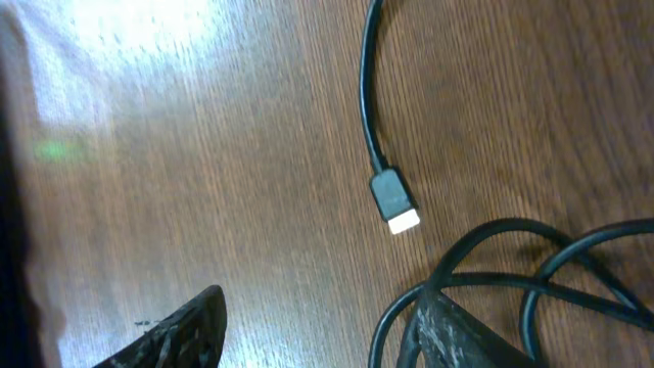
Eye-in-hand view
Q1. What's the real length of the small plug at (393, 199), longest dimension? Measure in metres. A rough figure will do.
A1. It comes to about 0.03 m.

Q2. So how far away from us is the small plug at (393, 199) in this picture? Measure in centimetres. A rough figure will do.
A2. 14 cm or so.

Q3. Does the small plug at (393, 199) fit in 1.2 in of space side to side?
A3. yes

